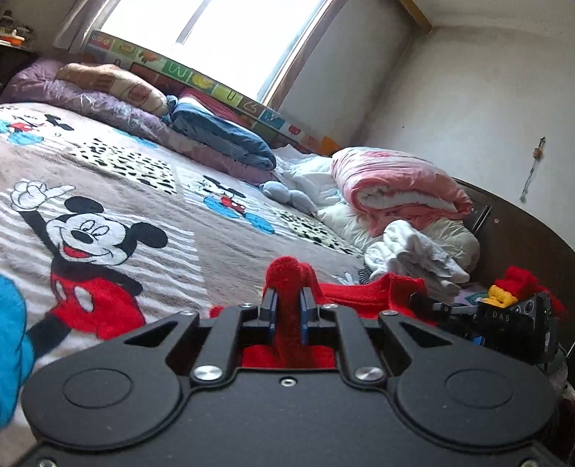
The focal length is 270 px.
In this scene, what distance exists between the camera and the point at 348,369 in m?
0.06

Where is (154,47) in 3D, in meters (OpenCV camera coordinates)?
(-0.773, -1.074, 1.162)

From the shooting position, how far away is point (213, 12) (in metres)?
1.22

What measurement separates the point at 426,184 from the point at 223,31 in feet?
4.79

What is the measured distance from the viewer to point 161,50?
1.19 m

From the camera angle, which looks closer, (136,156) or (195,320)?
(195,320)

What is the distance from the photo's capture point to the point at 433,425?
38mm

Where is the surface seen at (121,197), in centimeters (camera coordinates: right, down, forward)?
(-26.1, -5.5, 37.0)

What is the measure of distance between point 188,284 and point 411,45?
2.48 meters

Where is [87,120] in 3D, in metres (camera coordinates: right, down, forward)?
(-0.706, -0.394, 0.705)

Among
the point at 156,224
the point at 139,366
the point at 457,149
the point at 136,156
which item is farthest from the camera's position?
the point at 457,149

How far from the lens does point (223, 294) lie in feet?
0.97

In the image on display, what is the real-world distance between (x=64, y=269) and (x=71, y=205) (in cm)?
14.1

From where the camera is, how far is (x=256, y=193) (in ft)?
3.38

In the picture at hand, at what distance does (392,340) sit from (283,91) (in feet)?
5.84

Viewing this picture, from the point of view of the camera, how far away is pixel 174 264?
0.964 ft

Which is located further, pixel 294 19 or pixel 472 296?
pixel 294 19

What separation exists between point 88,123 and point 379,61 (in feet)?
6.65

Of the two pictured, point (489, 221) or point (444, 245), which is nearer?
point (444, 245)

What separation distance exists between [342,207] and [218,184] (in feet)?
1.77

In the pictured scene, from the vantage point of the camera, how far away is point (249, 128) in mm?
1572

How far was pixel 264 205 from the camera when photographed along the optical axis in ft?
2.90

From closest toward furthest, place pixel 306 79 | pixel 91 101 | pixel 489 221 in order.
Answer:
pixel 91 101
pixel 489 221
pixel 306 79
